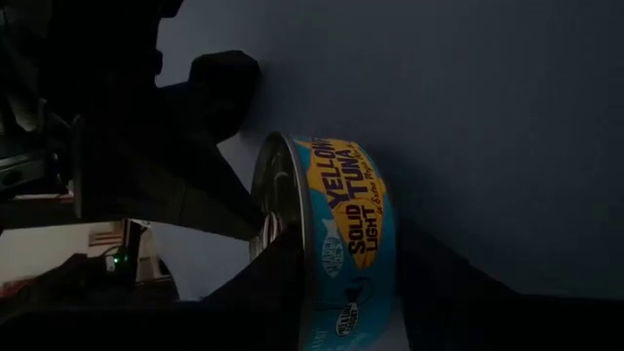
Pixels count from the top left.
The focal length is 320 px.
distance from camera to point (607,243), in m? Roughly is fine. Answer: Somewhere near 0.08 metres.
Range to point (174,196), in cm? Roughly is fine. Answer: 13 centimetres.
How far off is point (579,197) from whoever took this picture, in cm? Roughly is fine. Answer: Maybe 9 centimetres.
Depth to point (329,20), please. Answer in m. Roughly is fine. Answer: The depth is 0.17 metres.
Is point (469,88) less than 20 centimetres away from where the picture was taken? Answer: yep
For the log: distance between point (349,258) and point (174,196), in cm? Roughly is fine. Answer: I get 8 centimetres.
